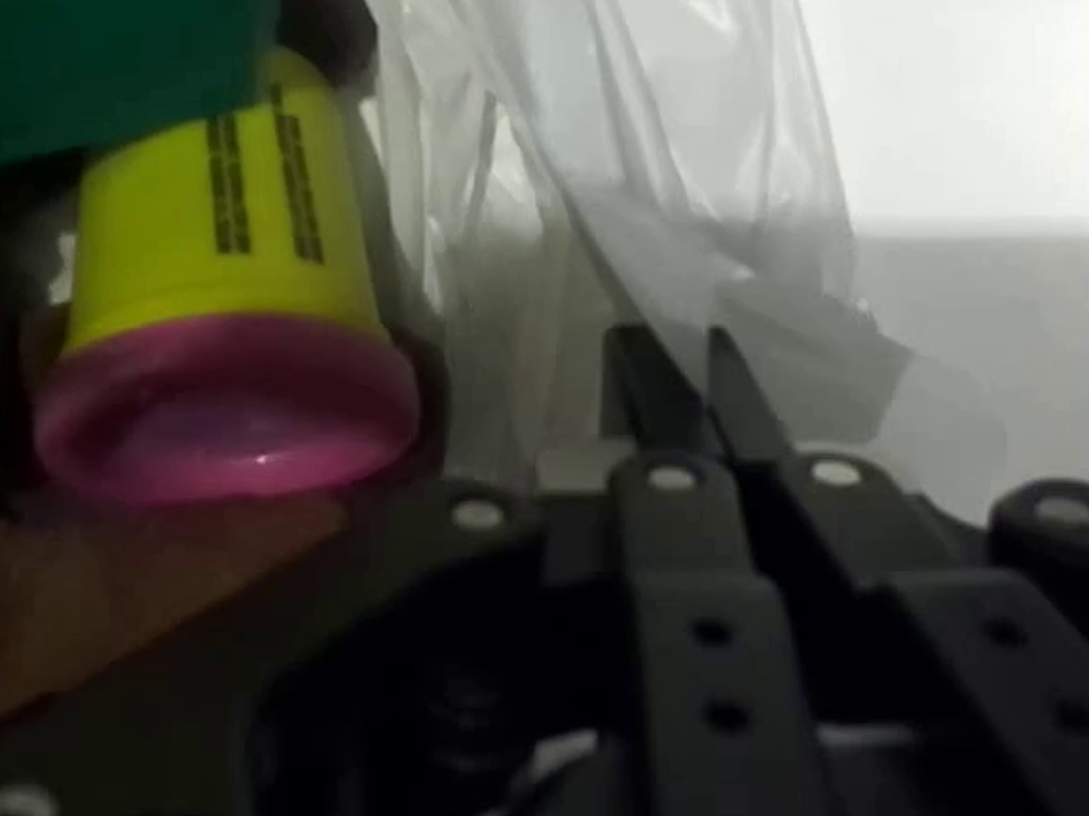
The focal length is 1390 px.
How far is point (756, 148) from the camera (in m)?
0.20
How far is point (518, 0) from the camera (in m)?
0.18
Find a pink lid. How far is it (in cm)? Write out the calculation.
Pixel: (232, 405)
Opposite edges: (36, 420), (417, 392)
Span in the image = √((417 - 36)² + (420 - 392)²) = 382 px
True span ≈ 4.9 cm
Depth = focal length × true span / span in the image = 1390 × 4.9 / 382 = 17.8 cm
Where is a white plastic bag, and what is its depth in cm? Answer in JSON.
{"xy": [594, 114], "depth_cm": 18.5}
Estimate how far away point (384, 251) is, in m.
0.21
